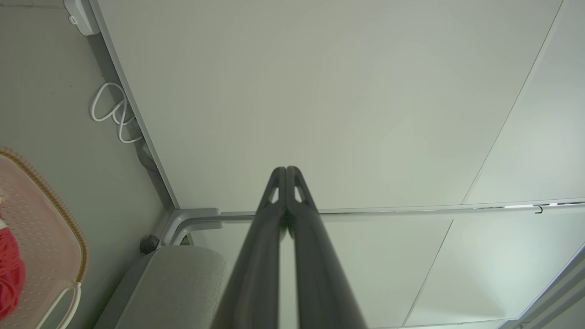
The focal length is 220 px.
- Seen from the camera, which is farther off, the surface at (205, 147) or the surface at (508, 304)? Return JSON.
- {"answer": "surface at (508, 304)"}
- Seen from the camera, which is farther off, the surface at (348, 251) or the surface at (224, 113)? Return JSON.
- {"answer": "surface at (348, 251)"}
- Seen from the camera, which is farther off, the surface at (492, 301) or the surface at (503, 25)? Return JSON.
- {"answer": "surface at (492, 301)"}
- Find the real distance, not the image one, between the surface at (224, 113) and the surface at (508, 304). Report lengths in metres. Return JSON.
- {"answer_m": 1.985}
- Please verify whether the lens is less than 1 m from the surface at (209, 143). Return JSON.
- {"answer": true}
